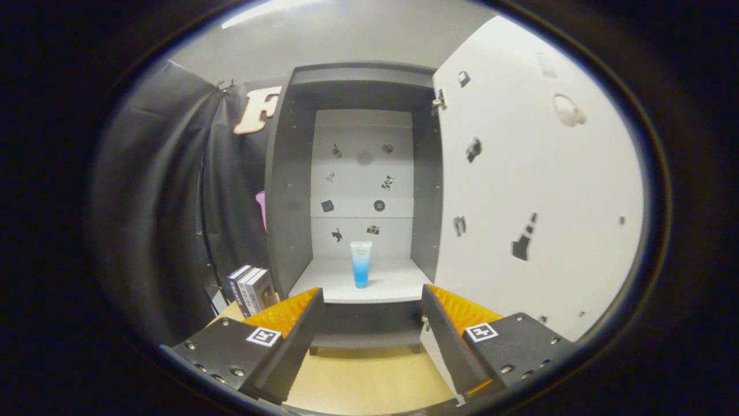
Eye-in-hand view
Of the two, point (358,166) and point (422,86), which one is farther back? point (358,166)
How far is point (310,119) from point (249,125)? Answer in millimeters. 439
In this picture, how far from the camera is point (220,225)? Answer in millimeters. 684
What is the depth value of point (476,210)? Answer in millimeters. 273
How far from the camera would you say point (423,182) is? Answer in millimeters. 533
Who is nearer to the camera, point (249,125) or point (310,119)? point (310,119)
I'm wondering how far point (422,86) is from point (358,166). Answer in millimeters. 358
